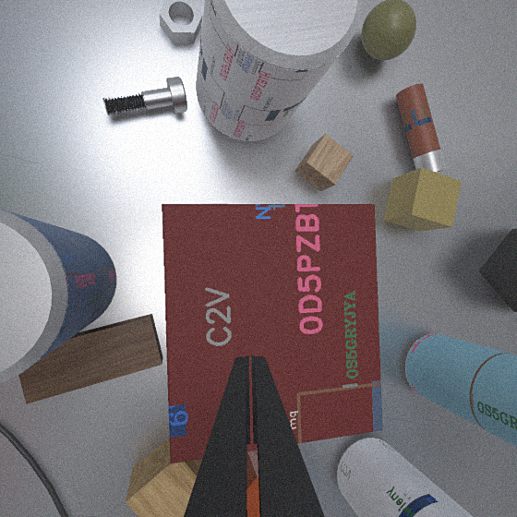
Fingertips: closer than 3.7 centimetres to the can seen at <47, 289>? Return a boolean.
False

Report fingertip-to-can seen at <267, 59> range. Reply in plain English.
The distance from the fingertips to the can seen at <267, 59> is 13.3 centimetres.

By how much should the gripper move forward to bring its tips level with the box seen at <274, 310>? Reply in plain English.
The approach depth from the fingertips to the box seen at <274, 310> is about 8.4 centimetres.

